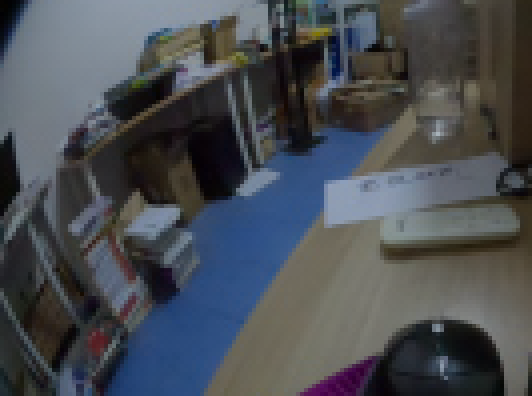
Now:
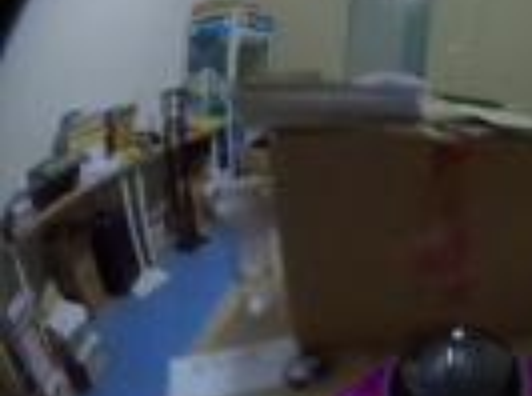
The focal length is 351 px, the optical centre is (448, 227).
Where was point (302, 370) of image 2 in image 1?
[519, 179]
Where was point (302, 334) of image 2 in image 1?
[517, 143]
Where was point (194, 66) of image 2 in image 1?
out of view
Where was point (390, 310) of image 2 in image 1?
out of view
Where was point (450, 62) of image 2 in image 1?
out of view
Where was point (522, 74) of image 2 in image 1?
out of view
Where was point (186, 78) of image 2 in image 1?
out of view
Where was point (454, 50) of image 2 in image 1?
out of view
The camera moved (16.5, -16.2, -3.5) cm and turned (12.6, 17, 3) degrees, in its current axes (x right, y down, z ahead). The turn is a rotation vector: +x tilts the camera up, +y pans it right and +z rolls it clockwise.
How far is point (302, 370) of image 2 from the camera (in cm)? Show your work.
In image 1: (519, 179)
Lens distortion: too large to triangulate
Depth ≈ 41.9 cm
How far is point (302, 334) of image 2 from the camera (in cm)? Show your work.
In image 1: (517, 143)
Lens distortion: too large to triangulate
Depth ≈ 44.7 cm
